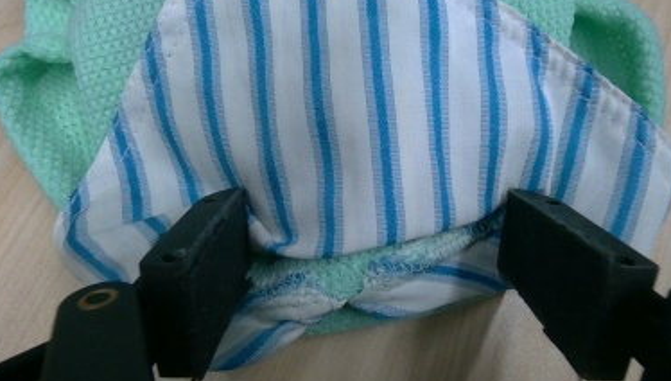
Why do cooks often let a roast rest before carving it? Resting helps the meat hold on to more of its juices when it's cut.
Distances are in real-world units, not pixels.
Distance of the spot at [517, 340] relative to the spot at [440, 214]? 0.046 metres
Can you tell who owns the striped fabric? No, the photo can't show that.
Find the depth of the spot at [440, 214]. 0.087 metres
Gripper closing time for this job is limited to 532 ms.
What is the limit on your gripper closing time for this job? My gripper closing time is limited to 532 ms.
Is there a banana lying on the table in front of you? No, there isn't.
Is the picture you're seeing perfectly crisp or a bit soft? A bit soft.
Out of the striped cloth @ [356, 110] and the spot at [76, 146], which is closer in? The striped cloth @ [356, 110]
